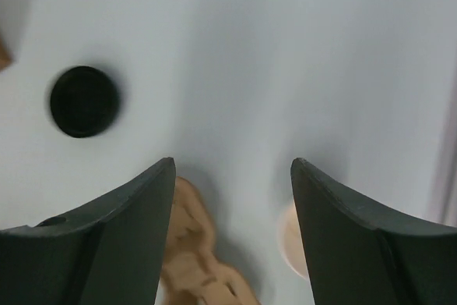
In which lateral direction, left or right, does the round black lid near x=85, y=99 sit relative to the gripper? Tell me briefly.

To grasp the round black lid near x=85, y=99, the jaws have to slide left.

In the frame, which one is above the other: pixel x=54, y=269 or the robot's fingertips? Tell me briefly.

The robot's fingertips appear above pixel x=54, y=269 in the frame.

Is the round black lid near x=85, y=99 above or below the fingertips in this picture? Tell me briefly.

In the picture, the round black lid near x=85, y=99 is above the fingertips.

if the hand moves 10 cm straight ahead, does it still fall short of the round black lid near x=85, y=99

yes

